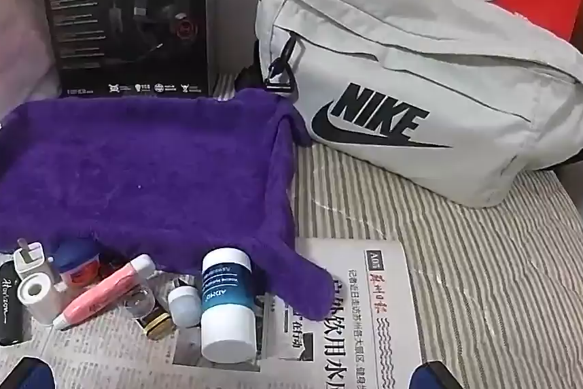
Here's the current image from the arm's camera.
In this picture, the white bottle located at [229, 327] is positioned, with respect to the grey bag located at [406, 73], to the left.
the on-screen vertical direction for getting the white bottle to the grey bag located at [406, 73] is up
